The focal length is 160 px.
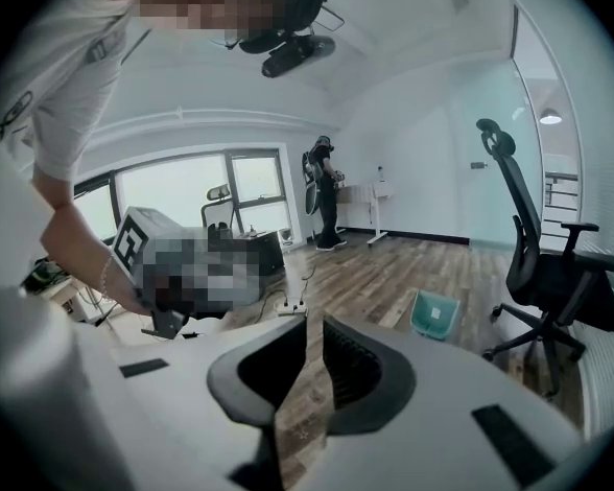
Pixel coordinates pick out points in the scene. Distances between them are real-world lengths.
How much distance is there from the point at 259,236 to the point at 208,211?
0.763 metres

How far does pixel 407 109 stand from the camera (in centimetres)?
149.7

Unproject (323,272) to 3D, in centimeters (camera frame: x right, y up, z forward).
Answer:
(18.1, -30.1, 175.2)

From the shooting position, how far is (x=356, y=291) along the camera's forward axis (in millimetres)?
1278

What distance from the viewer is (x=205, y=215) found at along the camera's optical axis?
70.31 inches

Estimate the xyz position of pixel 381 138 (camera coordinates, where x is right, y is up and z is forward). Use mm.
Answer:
(1130, 1648, 1975)

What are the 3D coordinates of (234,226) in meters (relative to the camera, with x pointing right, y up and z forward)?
(-1.154, 0.302, 2.385)

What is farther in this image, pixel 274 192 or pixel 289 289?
pixel 274 192

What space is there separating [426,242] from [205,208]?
3.043m

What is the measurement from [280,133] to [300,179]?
0.849m

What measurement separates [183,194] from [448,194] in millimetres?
3665

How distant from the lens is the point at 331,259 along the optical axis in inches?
80.26

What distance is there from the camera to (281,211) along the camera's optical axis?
2855 mm

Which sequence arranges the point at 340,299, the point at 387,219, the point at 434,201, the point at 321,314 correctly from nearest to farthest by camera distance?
the point at 321,314, the point at 340,299, the point at 434,201, the point at 387,219

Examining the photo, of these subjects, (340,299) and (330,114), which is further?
(330,114)

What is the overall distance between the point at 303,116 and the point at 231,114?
1062mm

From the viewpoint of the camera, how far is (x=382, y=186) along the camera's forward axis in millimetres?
2002

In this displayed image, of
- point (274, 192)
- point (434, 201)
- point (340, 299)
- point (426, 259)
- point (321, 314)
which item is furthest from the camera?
point (274, 192)

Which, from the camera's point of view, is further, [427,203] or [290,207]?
[290,207]

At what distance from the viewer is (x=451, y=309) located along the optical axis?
626mm

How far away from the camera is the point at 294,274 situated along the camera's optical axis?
1.816 m

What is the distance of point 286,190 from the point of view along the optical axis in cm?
271.7

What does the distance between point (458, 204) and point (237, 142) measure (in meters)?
3.122
